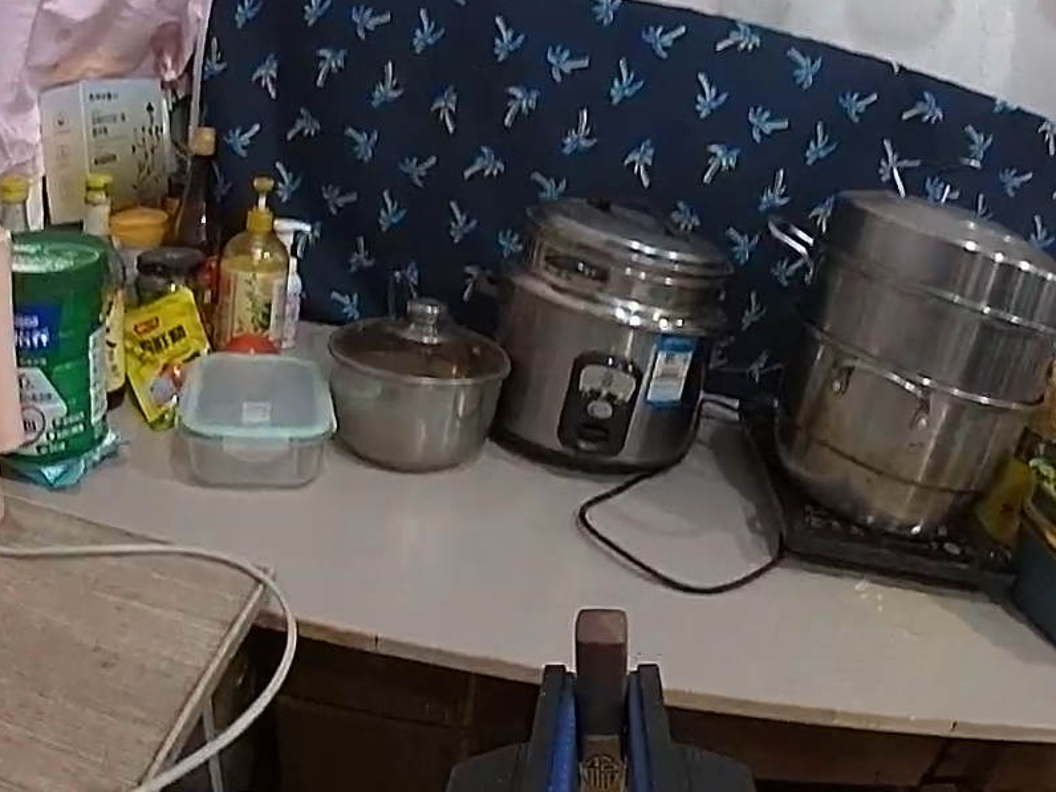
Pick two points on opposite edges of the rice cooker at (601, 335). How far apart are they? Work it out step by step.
True span ≈ 22.5 cm
Edges: (503, 311), (708, 363)
Span in pixels = √((708 − 503)² + (363 − 311)²) = 211 px
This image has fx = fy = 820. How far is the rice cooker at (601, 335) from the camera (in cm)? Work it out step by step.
Depth = focal length × true span ÷ span in pixels = 820 × 22.5 ÷ 211 = 87.4 cm
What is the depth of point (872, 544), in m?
0.803
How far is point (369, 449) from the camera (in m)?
0.798
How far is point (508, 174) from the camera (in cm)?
101.6
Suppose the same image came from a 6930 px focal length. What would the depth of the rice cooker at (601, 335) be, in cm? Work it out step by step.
Depth = focal length × true span ÷ span in pixels = 6930 × 22.5 ÷ 211 = 739.0 cm
